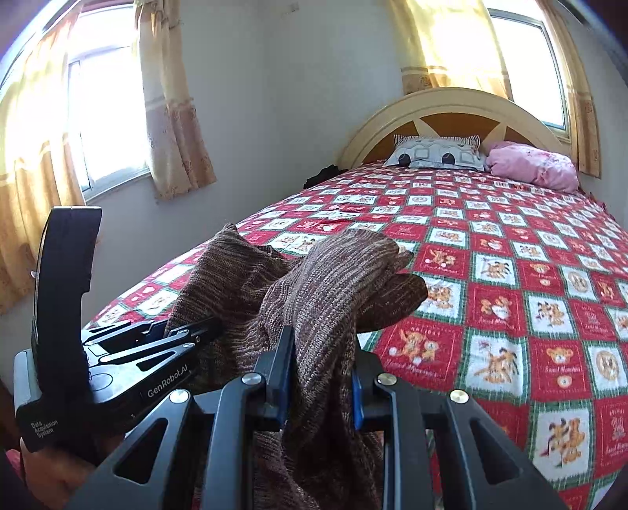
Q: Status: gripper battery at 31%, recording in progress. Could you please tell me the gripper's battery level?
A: 31%
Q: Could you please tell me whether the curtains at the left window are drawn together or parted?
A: The curtains at the left window are parted, letting light in.
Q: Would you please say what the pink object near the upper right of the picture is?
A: It is a pink pillow lying at the head of the bed.
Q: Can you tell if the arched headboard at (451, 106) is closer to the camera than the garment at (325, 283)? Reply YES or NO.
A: NO.
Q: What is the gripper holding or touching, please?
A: A brown knitted garment or cloth
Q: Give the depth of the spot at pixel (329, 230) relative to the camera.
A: 566 mm.
